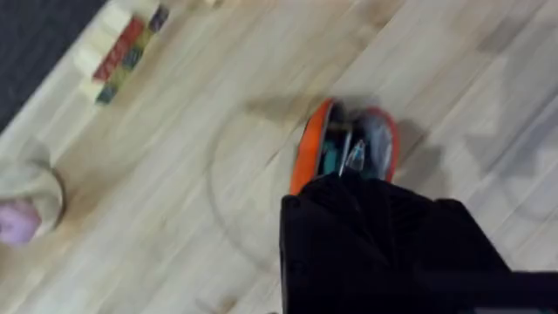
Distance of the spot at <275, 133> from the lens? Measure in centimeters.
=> roughly 43.1 centimeters
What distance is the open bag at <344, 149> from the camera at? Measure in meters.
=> roughly 0.387 meters
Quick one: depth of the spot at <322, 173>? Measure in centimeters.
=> roughly 39.4 centimeters
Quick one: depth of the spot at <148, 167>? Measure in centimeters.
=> roughly 44.3 centimeters
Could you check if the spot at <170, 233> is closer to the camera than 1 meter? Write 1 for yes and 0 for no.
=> 1
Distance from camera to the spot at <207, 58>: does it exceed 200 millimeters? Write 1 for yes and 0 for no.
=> 1
